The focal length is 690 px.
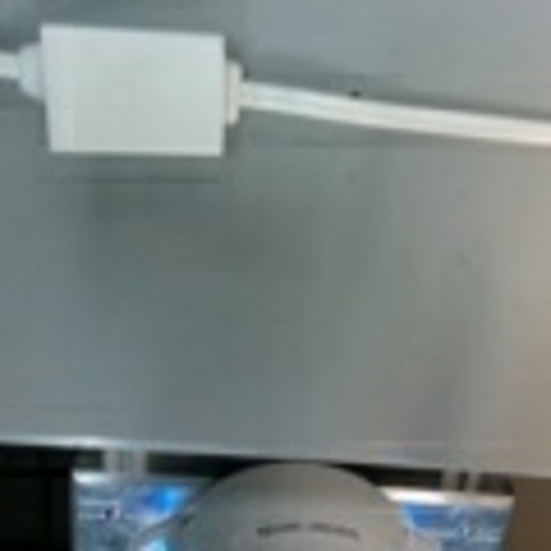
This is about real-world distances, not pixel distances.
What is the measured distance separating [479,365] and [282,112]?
0.112m

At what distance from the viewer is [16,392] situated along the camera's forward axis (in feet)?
0.795

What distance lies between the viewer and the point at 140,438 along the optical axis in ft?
0.828

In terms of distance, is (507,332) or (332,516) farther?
(332,516)

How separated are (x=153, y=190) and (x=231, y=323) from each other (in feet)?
0.167

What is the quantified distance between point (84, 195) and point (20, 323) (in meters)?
0.051

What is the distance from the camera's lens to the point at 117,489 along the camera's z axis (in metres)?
0.391

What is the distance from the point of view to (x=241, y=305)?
231 mm

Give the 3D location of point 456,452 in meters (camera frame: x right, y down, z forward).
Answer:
(0.059, 0.058, 0.260)

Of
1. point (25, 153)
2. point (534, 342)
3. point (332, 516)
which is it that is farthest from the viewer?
point (332, 516)

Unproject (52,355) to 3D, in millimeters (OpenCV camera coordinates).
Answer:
(-83, 20, 237)

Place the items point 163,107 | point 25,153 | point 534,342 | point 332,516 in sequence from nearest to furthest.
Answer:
1. point 163,107
2. point 25,153
3. point 534,342
4. point 332,516

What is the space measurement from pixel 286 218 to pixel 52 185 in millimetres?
72

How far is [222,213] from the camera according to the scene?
8.57 inches

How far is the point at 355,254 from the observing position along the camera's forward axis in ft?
0.737

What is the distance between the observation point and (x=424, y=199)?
0.218 metres

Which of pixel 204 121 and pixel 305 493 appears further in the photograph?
pixel 305 493

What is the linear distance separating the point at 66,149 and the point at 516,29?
0.128m

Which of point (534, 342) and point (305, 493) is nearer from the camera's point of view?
point (534, 342)

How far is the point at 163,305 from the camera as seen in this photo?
0.754ft

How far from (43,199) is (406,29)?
118mm

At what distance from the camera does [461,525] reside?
16.41 inches

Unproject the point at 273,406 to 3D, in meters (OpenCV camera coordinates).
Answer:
(-0.009, 0.039, 0.248)
